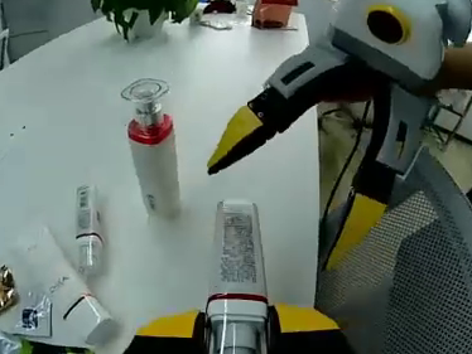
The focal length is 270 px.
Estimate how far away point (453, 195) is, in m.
0.18
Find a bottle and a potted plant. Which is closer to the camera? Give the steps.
Bottle: at (149, 130), depth: about 23.6 cm
Potted plant: at (135, 3), depth: about 68.2 cm
Depths: 23.6 < 68.2
Closer to the camera: bottle
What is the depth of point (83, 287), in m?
0.23
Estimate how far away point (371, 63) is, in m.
0.15
